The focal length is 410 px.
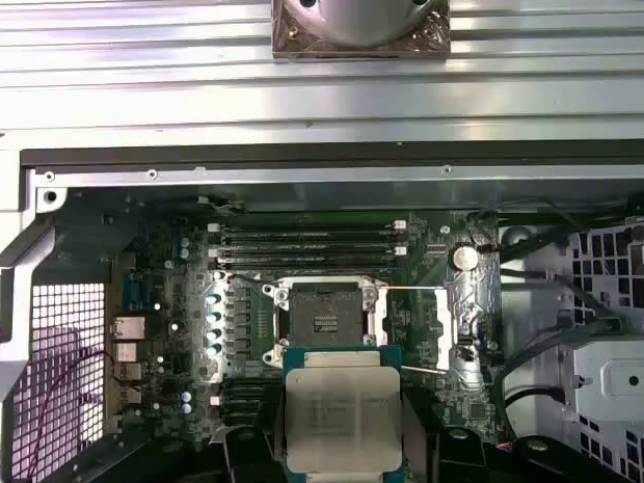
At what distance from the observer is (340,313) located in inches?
13.00

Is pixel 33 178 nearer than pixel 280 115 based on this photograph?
Yes

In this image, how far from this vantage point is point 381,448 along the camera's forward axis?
14.9cm

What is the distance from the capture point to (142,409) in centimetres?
32.6

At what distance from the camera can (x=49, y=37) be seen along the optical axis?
373 millimetres

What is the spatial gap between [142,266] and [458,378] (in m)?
0.272

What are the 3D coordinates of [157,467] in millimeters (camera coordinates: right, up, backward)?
(-39, -54, -96)

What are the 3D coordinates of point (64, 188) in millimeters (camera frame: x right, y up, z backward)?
(-123, 25, -195)

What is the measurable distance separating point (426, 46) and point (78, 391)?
1.250 feet

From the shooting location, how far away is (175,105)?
0.369m

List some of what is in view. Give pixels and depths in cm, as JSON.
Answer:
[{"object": "cpu cover", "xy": [443, 330], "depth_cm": 33.3}]

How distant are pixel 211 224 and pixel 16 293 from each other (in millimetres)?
141

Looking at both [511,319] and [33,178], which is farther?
[511,319]

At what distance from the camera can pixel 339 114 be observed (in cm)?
36.9

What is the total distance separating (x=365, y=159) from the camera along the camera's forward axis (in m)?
0.193

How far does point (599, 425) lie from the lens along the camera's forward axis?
0.308 metres

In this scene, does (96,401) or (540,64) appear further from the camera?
(540,64)

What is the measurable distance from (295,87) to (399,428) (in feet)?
1.008
